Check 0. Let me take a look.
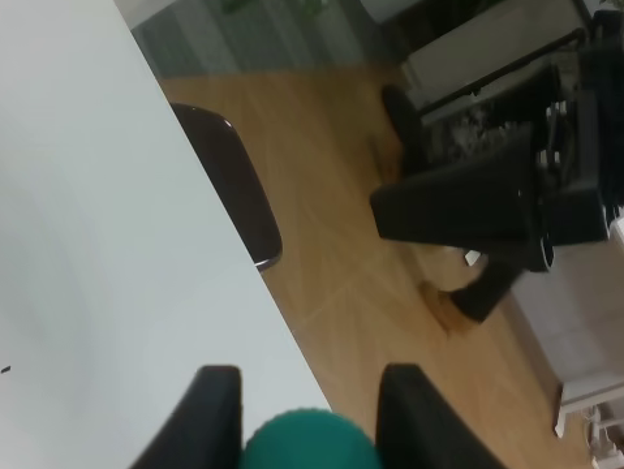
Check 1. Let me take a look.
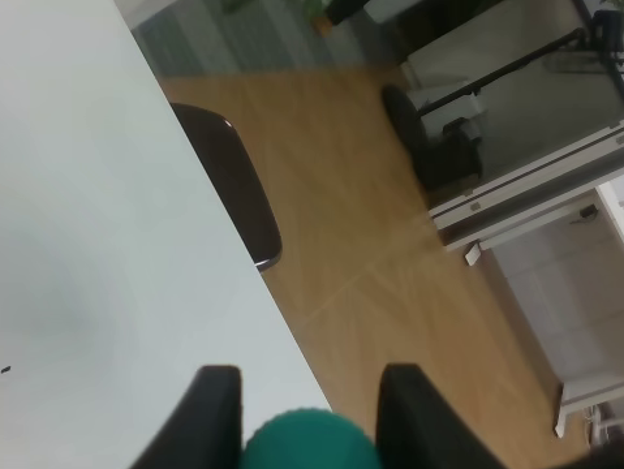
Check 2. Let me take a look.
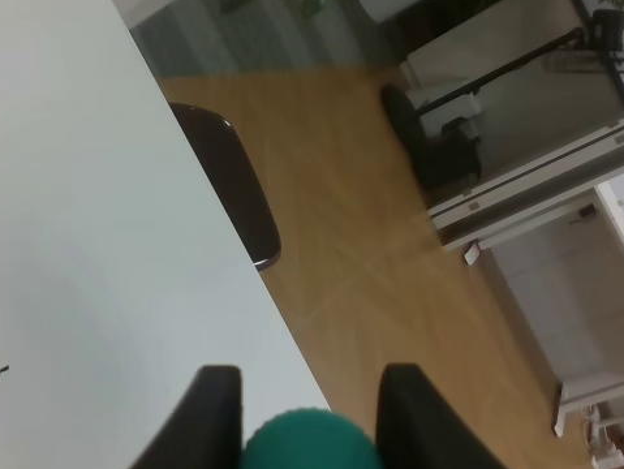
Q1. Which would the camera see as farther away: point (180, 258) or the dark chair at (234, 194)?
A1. The dark chair at (234, 194).

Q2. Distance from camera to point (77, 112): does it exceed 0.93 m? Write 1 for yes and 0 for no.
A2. 0

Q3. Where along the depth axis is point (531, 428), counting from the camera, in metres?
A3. Around 3.539 m.

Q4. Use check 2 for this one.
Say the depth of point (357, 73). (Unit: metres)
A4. Around 3.521 m.

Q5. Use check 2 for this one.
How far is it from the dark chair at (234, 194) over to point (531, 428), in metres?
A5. Around 2.727 m.

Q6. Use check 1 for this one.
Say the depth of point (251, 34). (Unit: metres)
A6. Around 2.727 m.

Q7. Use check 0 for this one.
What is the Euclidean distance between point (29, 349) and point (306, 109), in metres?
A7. Around 2.519 m.

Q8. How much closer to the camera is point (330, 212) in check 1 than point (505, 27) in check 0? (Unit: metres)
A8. 1.248 m.

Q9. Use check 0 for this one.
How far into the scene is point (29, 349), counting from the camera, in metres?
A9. Around 0.385 m.

